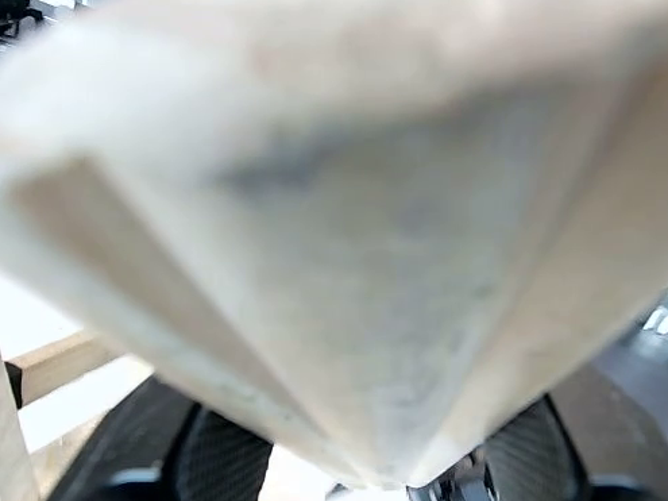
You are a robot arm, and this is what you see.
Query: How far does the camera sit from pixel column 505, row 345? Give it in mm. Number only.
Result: 54
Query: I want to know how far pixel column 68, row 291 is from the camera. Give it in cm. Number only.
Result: 5.1
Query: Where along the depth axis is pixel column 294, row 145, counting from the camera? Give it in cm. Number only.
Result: 4.2
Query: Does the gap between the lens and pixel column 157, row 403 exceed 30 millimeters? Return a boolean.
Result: True
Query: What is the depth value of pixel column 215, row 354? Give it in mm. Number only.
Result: 57
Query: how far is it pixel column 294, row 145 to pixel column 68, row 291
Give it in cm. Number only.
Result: 3.3
